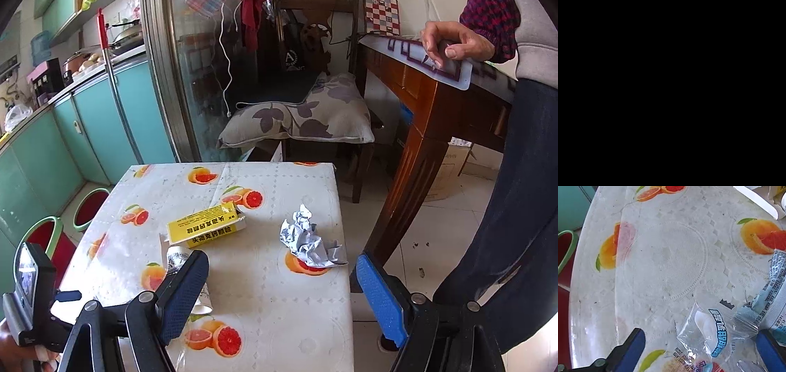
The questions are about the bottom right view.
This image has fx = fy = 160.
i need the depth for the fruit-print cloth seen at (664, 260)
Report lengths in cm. The depth is 16.3 centimeters.
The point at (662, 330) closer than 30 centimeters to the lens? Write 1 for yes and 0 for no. 1
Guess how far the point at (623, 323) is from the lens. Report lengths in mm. About 149 millimeters.
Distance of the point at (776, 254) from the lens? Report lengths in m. Roughly 0.117 meters.
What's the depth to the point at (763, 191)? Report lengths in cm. Maybe 15.5 centimeters.
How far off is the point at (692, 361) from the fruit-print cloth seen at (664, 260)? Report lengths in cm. Roughly 10.2 centimeters.
